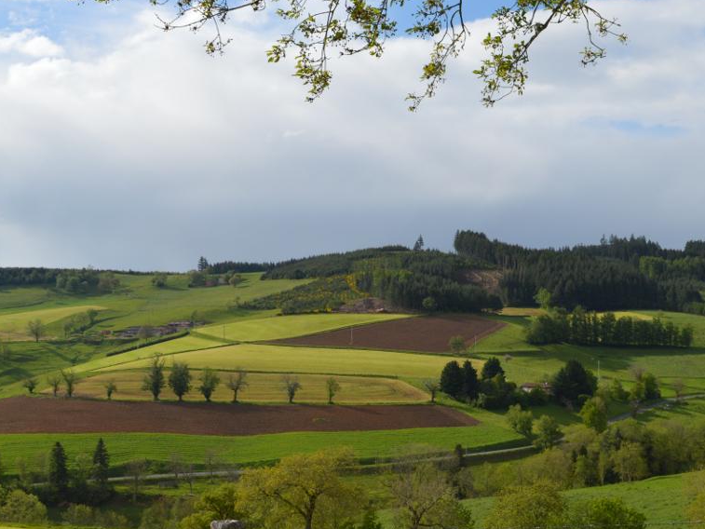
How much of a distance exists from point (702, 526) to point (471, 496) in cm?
3036

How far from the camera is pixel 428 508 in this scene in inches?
2183

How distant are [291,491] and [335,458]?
6.61 m

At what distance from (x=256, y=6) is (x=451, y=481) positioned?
71.5m

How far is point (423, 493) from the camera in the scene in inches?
2276

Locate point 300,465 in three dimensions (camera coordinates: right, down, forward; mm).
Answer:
(-3646, 14079, 56570)

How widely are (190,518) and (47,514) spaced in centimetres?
2898

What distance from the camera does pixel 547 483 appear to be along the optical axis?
181 ft

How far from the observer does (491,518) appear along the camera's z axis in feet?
173

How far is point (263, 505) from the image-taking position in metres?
55.5

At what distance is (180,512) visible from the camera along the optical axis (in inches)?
2761

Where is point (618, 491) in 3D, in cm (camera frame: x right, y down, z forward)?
(2315, 1976, 7010)

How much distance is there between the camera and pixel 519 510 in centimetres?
5150

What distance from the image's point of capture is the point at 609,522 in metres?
50.4

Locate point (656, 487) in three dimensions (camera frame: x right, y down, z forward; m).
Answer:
(26.09, 19.22, 69.33)

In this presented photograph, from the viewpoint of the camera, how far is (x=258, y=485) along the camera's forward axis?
56.4m
